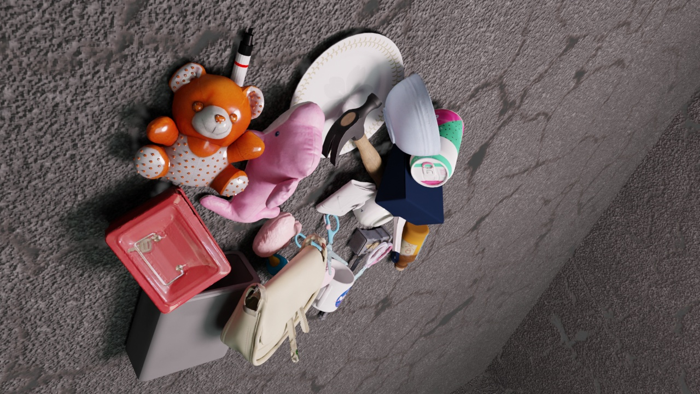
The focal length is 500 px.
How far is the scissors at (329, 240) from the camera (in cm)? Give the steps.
Edges: (300, 233), (329, 273)
Actual size parallel to the image plane ≈ 10.7 cm
Apparent size = √((329 − 300)² + (273 − 233)²) = 49 px
Distance = focal length × actual size ÷ apparent size = 500 × 10.7 ÷ 49 = 109.2 cm
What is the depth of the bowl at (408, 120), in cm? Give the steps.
Edges: (412, 73), (433, 155)
Actual size parallel to the image plane ≈ 15.2 cm
Apparent size = √((433 − 412)² + (155 − 73)²) = 85 px
Distance = focal length × actual size ÷ apparent size = 500 × 15.2 ÷ 85 = 89.4 cm
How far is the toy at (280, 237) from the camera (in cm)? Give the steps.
Edges: (255, 253), (293, 216)
Actual size parallel to the image plane ≈ 10.5 cm
Apparent size = √((293 − 255)² + (253 − 216)²) = 53 px
Distance = focal length × actual size ÷ apparent size = 500 × 10.5 ÷ 53 = 99.1 cm
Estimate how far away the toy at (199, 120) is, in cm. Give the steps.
Edges: (230, 78), (185, 186)
Actual size parallel to the image plane ≈ 16.2 cm
Apparent size = √((230 − 185)² + (186 − 78)²) = 117 px
Distance = focal length × actual size ÷ apparent size = 500 × 16.2 ÷ 117 = 69.2 cm
